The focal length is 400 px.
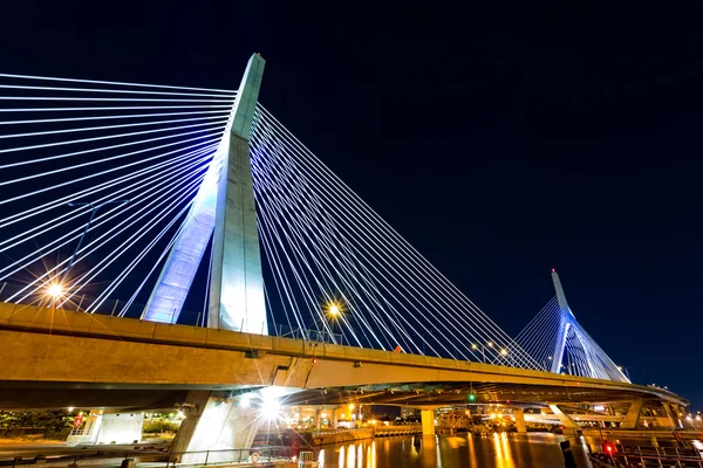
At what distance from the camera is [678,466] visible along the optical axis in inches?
507

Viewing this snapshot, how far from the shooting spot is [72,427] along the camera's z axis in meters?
40.6

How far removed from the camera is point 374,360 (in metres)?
20.0

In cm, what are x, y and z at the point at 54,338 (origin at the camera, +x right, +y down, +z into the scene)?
(-887, 313, 1181)

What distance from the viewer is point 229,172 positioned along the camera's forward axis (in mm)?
20016

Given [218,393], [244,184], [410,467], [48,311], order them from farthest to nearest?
[410,467] → [244,184] → [218,393] → [48,311]

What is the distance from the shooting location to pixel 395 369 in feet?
71.3

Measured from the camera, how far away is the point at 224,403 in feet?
57.4

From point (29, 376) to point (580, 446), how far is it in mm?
51806

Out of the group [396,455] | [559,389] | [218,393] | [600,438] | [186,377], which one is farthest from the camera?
[600,438]

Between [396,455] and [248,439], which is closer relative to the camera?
[248,439]

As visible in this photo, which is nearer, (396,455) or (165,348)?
(165,348)

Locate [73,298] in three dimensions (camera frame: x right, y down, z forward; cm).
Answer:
(-946, 221, 1345)

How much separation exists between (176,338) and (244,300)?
3960 mm

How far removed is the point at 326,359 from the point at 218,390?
4.83 meters

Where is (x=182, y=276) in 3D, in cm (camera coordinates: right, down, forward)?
(-917, 232, 2144)

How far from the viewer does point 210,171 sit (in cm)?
2439

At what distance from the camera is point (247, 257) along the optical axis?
1830 centimetres

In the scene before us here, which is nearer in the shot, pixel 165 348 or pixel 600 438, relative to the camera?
pixel 165 348

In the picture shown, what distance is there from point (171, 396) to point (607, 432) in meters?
57.3

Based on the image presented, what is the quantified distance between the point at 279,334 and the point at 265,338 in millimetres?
1771

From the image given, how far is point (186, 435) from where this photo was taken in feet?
54.2

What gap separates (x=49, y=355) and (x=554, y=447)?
49.6m
